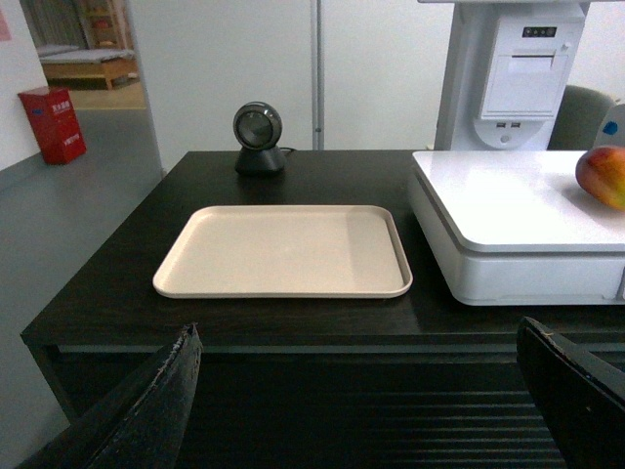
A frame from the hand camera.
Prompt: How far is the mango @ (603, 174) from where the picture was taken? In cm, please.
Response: Maybe 41.8 cm.

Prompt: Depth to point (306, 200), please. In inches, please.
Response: Looks like 25.9 in.

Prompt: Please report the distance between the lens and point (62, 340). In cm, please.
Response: That's 39.6 cm.

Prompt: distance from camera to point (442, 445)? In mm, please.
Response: Its depth is about 460 mm.

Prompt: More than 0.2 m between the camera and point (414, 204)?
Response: Yep

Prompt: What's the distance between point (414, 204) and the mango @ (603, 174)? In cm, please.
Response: roughly 22.5 cm

